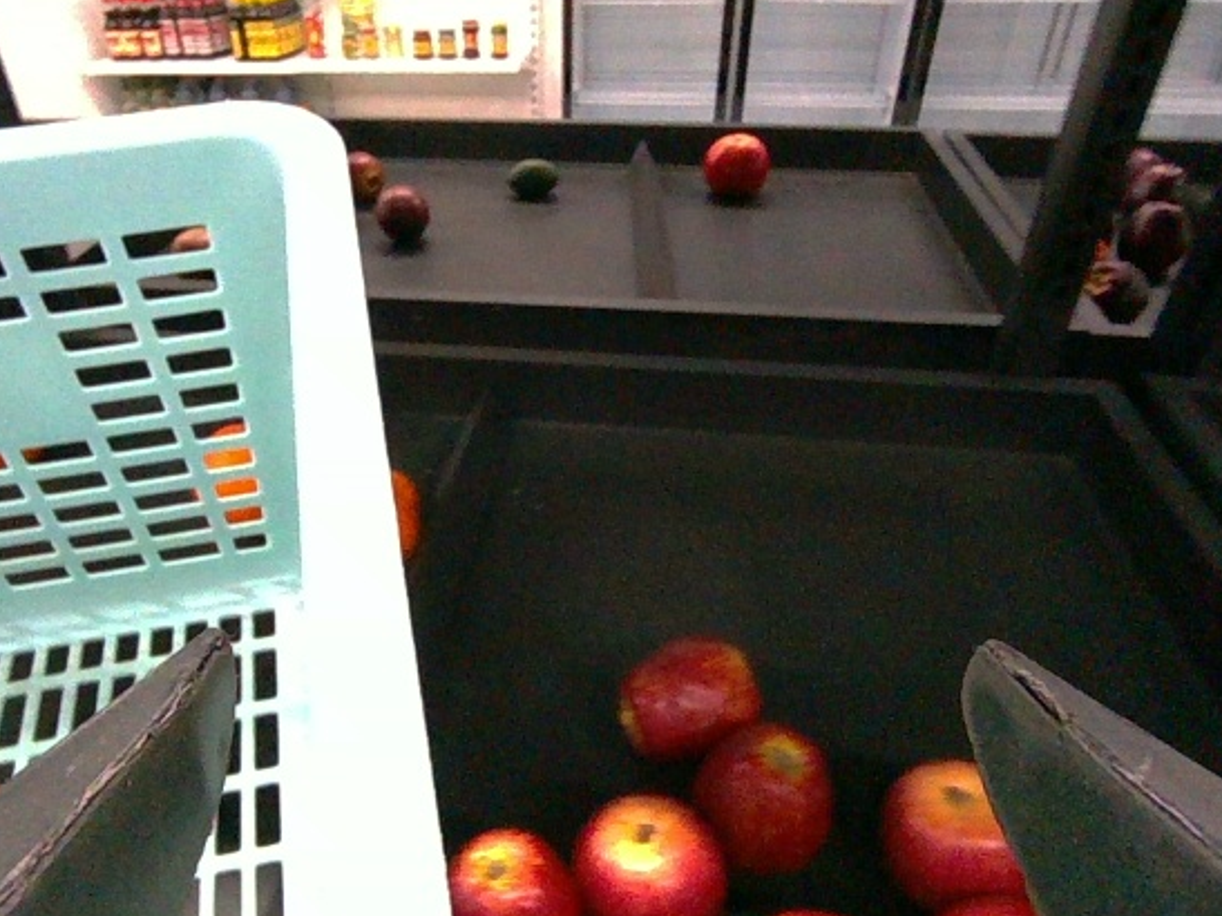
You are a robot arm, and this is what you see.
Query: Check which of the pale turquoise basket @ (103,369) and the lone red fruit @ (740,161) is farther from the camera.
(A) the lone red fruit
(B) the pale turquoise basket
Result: (A)
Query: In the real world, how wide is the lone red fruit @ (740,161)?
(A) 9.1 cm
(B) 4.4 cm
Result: (A)
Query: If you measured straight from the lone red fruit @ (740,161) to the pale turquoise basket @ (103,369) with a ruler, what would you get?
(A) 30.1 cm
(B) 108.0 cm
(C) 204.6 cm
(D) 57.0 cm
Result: (B)
